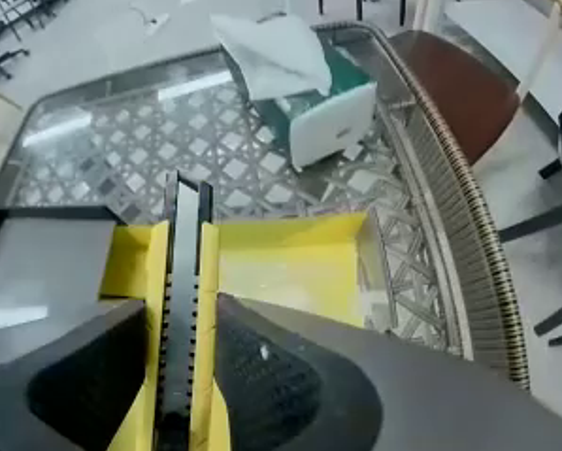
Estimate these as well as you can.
- the spot at <325, 14> z distance from camera (centimetres): 141.4
- estimated depth of the spot at <180, 125> (centimetres): 33.0
- closest to lens, the spot at <104, 253> or the spot at <419, 216>: spot at <104, 253>
- deeper object, the spot at <19, 29> vs the spot at <219, 144>: spot at <19, 29>
- distance camera to the spot at <323, 127> (centimetres): 23.8
- spatial distance the spot at <323, 127> to the spot at <219, 144> (centimetres): 13.1
